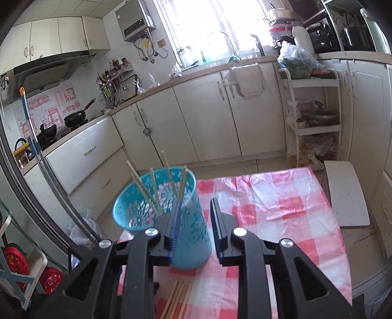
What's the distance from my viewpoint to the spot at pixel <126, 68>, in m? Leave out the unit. 1.451
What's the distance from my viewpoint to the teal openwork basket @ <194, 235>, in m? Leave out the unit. 0.195
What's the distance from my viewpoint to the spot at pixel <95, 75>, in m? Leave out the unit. 1.496
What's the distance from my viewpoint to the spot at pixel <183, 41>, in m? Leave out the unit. 1.302
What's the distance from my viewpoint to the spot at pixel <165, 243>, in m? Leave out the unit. 0.073
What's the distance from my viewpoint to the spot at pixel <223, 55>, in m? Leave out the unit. 1.314
